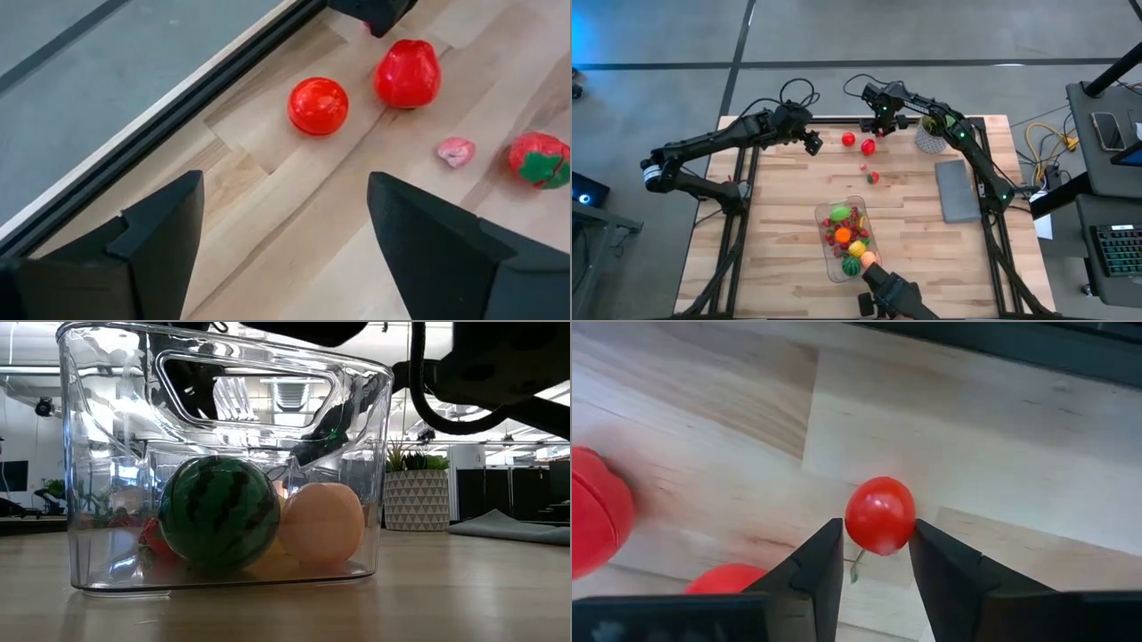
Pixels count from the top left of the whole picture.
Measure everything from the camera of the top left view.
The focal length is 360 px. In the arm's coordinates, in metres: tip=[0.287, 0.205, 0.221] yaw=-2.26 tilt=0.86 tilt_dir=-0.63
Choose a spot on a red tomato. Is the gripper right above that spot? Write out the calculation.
Red tomato: at (318, 106)
Going straight down, the gripper lands at: (285, 274)
Gap right in the picture: about 0.034 m
Gap up in the picture: about 0.130 m
Picture right, in the arm's axes = (cos(yaw), sin(yaw)) = (cos(-2.26), sin(-2.26)) = (-0.636, -0.772)
Picture up, in the arm's axes = (-sin(yaw), cos(yaw)) = (0.772, -0.636)
Move = gap right * picture right + gap up * picture up = 0.034 * (-0.636, -0.772) + 0.130 * (0.772, -0.636) = (0.079, -0.109) m
New position = tip + move = (0.287, 0.205) + (0.079, -0.109) = (0.366, 0.096) m
Distance to move = sqrt(0.079^2 + (-0.109)^2) = 0.135 m
Lined up (within 0.02 m)? 0.135 >= 0.02, so no
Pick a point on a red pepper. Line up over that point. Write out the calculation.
Red pepper: at (407, 75)
Going straight down, the gripper lands at: (285, 274)
Gap right in the picture: about 0.111 m
Gap up in the picture: about 0.153 m
Picture right, in the arm's axes = (cos(yaw), sin(yaw)) = (cos(-2.26), sin(-2.26)) = (-0.636, -0.772)
Picture up, in the arm's axes = (-sin(yaw), cos(yaw)) = (0.772, -0.636)
Move = gap right * picture right + gap up * picture up = 0.111 * (-0.636, -0.772) + 0.153 * (0.772, -0.636) = (0.048, -0.183) m
New position = tip + move = (0.287, 0.205) + (0.048, -0.183) = (0.335, 0.022) m
Distance to move = sqrt(0.048^2 + (-0.183)^2) = 0.189 m
Lined up before the move (within 0.02 m)? 0.189 >= 0.02, so no
